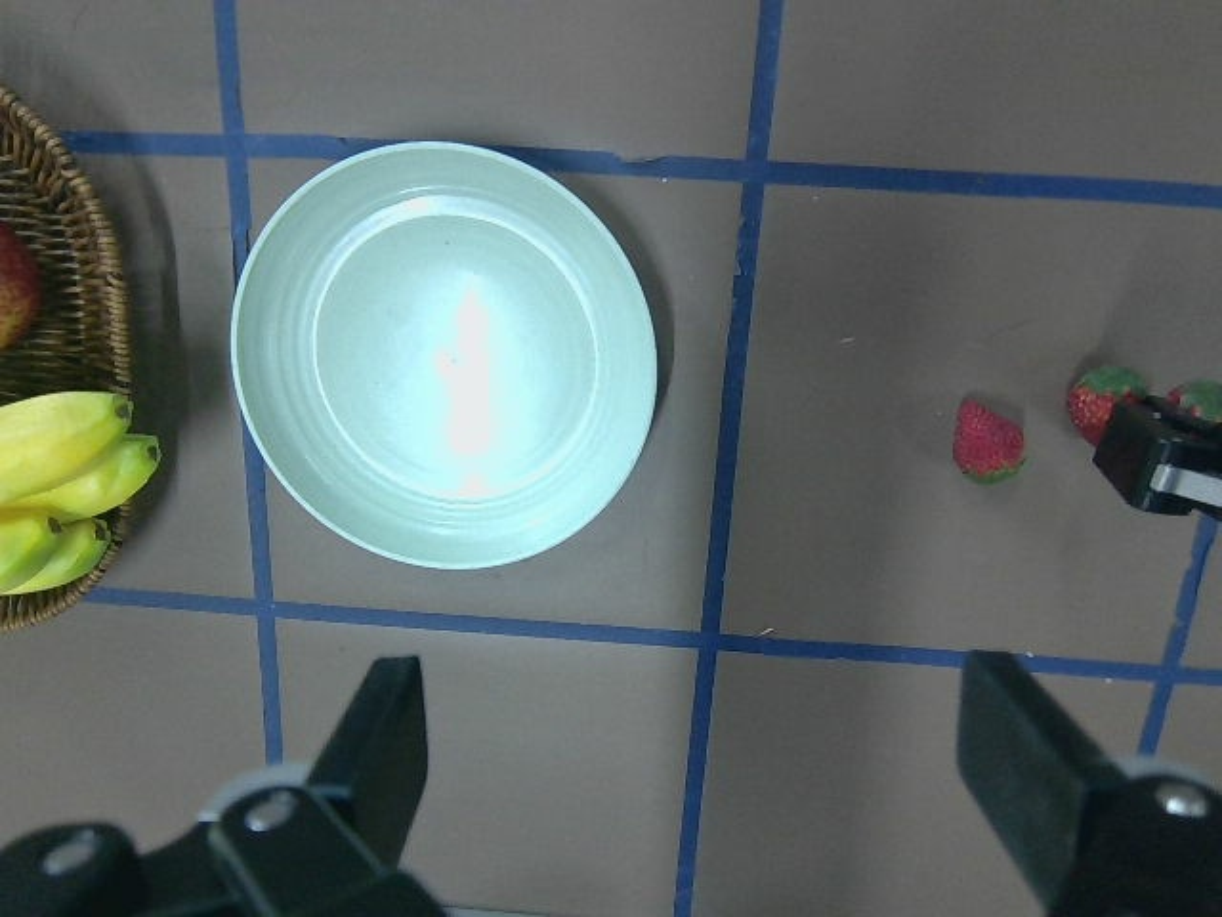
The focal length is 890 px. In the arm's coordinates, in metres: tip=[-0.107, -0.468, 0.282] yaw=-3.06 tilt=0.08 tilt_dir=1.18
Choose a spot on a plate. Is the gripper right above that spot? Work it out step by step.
Plate: pixel (443, 339)
Where the gripper would land: (683, 377)
Offset right in the image: about -0.114 m
Offset up in the image: about 0.020 m
Image right, in the arm's axes = (cos(yaw), sin(yaw)) = (cos(-3.06), sin(-3.06)) = (-0.997, -0.082)
Image up, in the arm's axes = (-sin(yaw), cos(yaw)) = (0.082, -0.997)
Move = offset right * image right + offset up * image up = -0.114 * (-0.997, -0.082) + 0.020 * (0.082, -0.997) = (0.115, -0.011) m
Target = tip + move = (-0.107, -0.468) + (0.115, -0.011) = (0.008, -0.479) m
Length of the move = sqrt(0.115^2 + (-0.011)^2) = 0.116 m
Lined up (within 0.02 m)? 0.116 >= 0.02, so no
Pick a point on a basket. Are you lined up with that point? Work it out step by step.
Basket: pixel (79, 344)
Where the gripper would land: (683, 377)
Offset right in the image: about -0.291 m
Offset up in the image: about 0.020 m
Image right, in the arm's axes = (cos(yaw), sin(yaw)) = (cos(-3.06), sin(-3.06)) = (-0.997, -0.082)
Image up, in the arm's axes = (-sin(yaw), cos(yaw)) = (0.082, -0.997)
Move = offset right * image right + offset up * image up = -0.291 * (-0.997, -0.082) + 0.020 * (0.082, -0.997) = (0.292, 0.004) m
Target = tip + move = (-0.107, -0.468) + (0.292, 0.004) = (0.185, -0.464) m
Length of the move = sqrt(0.292^2 + 0.004^2) = 0.292 m
Lined up (within 0.02 m)? 0.292 >= 0.02, so no
